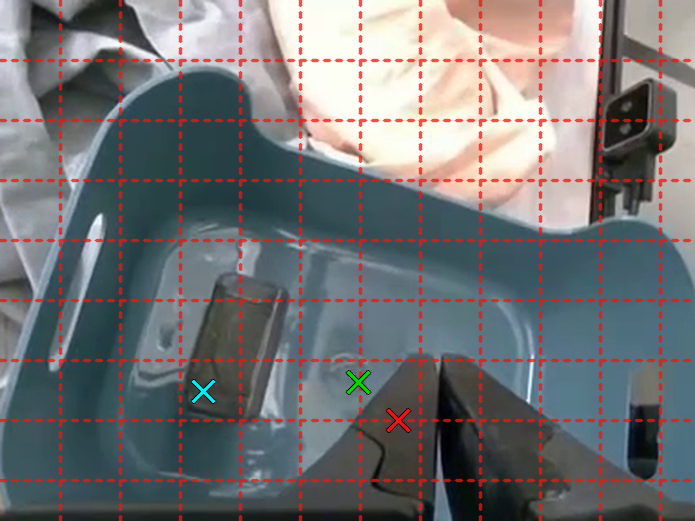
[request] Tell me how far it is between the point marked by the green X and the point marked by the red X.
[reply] About 26.8 centimeters.
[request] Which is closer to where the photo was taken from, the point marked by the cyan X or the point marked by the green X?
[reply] The point marked by the cyan X.
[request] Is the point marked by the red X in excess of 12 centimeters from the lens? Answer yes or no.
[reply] No.
